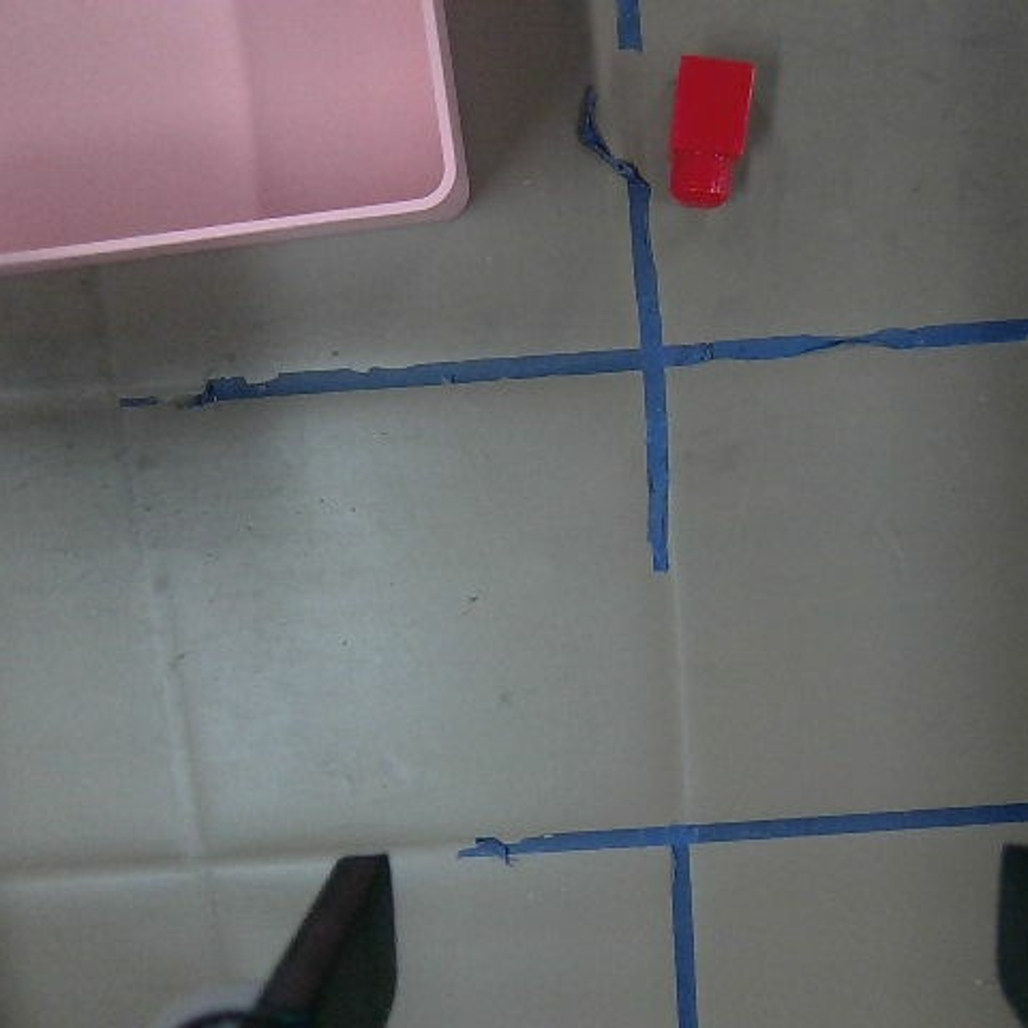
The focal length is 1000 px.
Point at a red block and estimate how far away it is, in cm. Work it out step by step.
Position in the image: (707, 127)
Edges: (701, 205), (718, 59)
Span in pixels = √((718 - 701)² + (205 - 59)²) = 147 px
Real span ≈ 5.8 cm
Distance = focal length × real span / span in pixels = 1000 × 5.8 / 147 = 39.5 cm
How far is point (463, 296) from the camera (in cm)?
45.8
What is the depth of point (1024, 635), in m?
0.486
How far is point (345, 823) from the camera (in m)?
0.505
